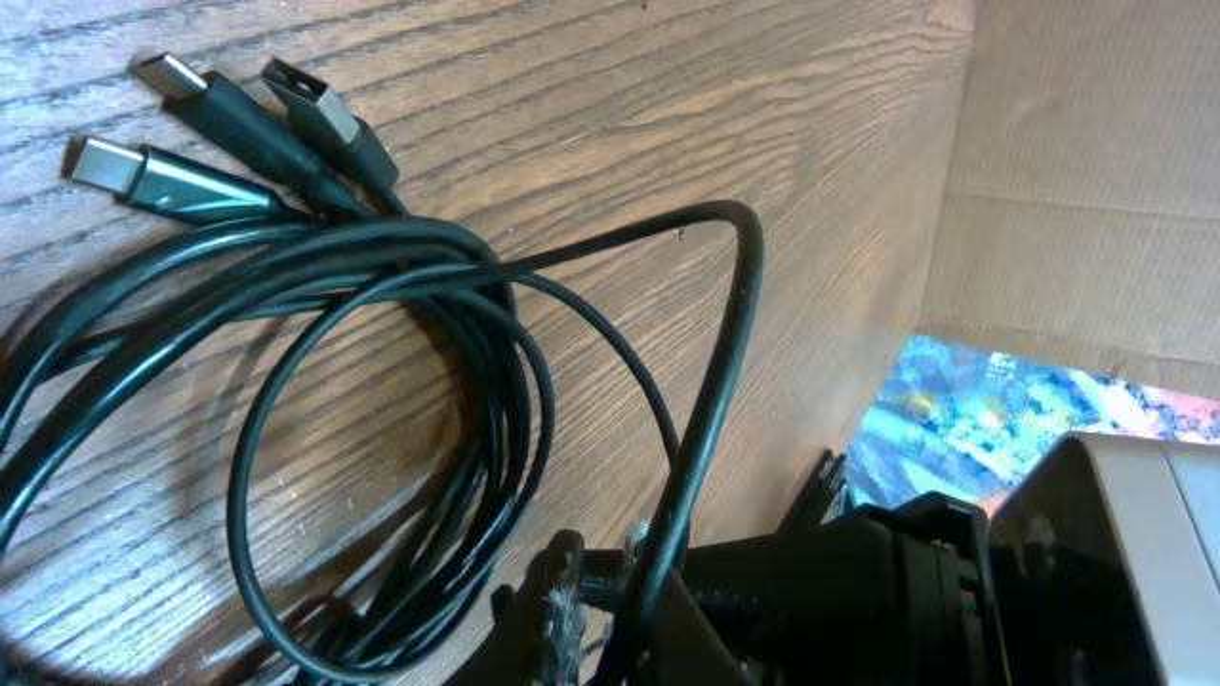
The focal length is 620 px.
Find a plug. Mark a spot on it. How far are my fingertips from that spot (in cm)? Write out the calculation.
Where the fingertips would meet: at (605, 563), depth ~ 9.5 cm
Plug: at (172, 187), depth ~ 10.5 cm
Ahead = object depth - fingertip depth = 10.5 - 9.5 = 1.0 cm
Right of the fingertips ~ -7.4 cm
Down from the fingertips ~ -6.1 cm
Straight-line distance = sqrt(ahead**2 + right**2 + down**2) = sqrt(1.0**2 + (-7.4)**2 + (-6.1)**2) = 9.6 cm
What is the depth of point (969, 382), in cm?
93.4
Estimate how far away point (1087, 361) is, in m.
0.817
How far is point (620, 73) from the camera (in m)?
0.205
